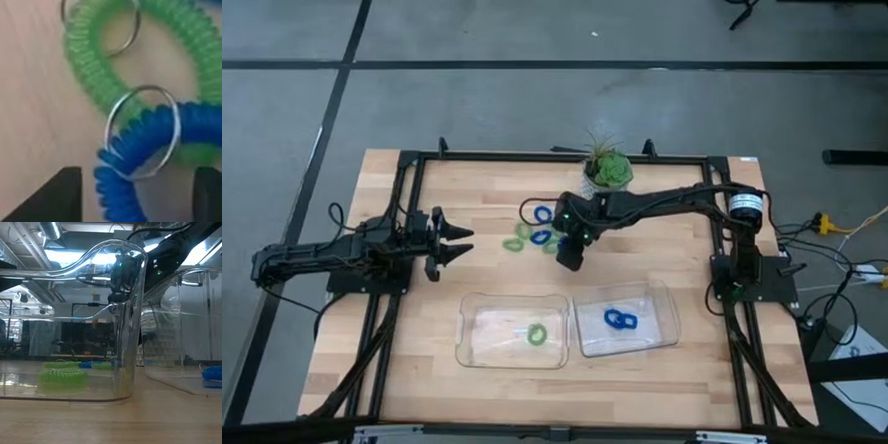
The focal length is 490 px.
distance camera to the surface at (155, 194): 136 mm.
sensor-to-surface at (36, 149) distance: 145 mm.
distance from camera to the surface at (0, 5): 149 mm.
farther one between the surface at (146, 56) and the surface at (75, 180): The surface at (146, 56).
